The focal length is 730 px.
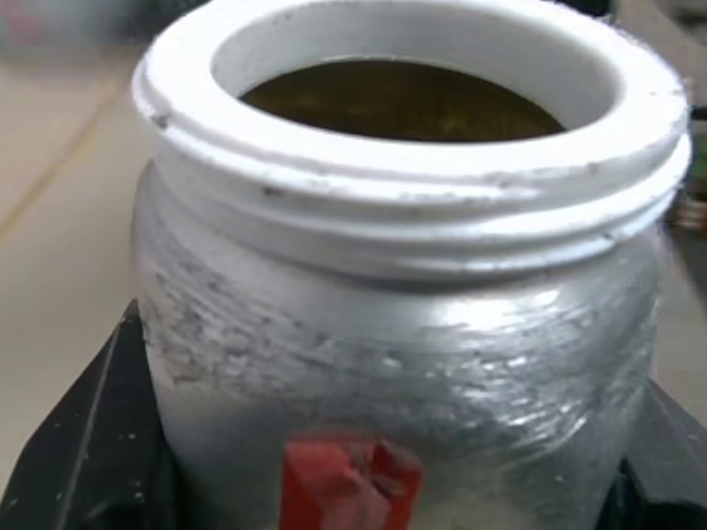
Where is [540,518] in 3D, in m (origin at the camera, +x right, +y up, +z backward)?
(0.015, -0.021, -0.061)

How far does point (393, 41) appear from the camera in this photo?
0.223 feet

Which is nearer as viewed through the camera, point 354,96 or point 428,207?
point 428,207

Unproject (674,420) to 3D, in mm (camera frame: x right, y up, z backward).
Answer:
(31, -15, -73)

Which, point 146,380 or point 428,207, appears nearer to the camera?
point 428,207

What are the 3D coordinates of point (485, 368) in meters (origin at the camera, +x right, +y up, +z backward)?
(0.009, -0.007, -0.054)

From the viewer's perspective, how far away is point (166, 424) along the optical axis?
62 millimetres

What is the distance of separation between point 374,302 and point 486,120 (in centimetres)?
2.8

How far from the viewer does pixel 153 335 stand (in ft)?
0.192

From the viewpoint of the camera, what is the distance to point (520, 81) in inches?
2.66

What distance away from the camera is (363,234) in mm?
49

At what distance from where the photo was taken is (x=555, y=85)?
6.6 cm

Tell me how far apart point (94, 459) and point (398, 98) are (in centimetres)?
4.4

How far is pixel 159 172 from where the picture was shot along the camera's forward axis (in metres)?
0.055

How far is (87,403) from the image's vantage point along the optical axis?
6.6 cm

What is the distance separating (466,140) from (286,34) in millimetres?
21

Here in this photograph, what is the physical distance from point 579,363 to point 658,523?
0.019 meters

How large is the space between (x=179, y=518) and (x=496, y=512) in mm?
28

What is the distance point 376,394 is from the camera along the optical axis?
0.175 feet

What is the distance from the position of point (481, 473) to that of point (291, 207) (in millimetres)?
25
